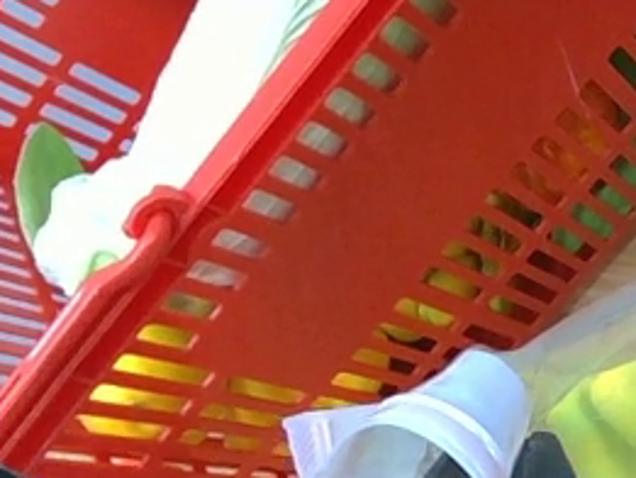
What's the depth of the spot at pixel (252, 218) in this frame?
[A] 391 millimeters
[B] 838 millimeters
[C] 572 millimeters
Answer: A
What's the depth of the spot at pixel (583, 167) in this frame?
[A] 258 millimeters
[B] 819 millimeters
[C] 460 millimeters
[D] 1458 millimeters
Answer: C
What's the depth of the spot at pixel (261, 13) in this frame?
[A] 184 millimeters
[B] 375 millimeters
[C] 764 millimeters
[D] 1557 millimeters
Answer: B
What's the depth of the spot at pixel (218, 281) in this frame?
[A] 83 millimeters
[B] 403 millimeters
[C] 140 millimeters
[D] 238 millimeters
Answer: B
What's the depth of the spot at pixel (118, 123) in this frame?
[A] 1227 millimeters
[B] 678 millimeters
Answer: B
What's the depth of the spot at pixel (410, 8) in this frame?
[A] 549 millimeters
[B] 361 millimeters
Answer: B
